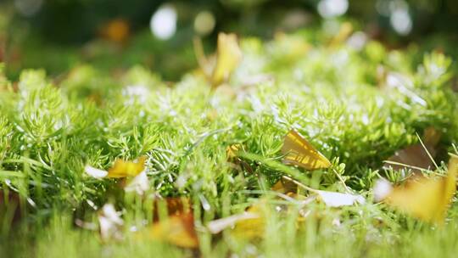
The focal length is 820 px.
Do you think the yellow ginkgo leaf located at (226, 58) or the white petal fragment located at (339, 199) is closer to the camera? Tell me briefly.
The white petal fragment.

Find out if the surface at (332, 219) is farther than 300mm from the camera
yes

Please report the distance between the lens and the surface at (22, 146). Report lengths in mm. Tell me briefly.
711mm, roughly.

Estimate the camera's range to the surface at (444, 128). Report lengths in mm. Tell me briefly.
785mm or so.

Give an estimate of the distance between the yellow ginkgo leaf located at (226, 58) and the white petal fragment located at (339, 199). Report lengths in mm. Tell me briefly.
Approximately 284mm.

